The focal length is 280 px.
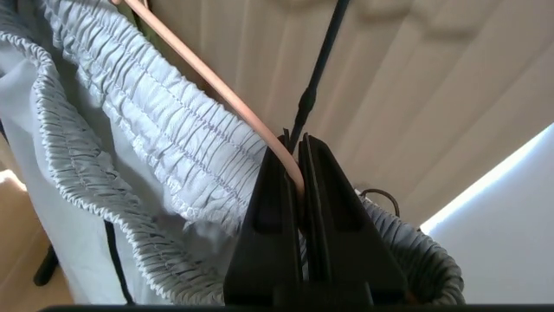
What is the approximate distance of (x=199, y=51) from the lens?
29.70 inches

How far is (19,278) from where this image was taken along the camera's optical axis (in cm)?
90.9

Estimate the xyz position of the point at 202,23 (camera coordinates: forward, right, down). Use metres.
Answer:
(0.689, -0.183, -0.329)

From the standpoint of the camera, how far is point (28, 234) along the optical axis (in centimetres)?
99.3

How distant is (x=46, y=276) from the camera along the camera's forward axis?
91.9 cm

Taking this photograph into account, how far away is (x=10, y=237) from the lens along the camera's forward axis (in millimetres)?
973

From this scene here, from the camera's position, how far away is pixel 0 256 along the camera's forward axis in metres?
0.933

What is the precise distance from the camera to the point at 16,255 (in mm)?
947

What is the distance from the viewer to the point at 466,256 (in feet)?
3.584

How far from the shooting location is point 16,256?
37.21 inches

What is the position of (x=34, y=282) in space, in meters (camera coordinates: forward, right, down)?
(0.910, -0.806, 0.419)
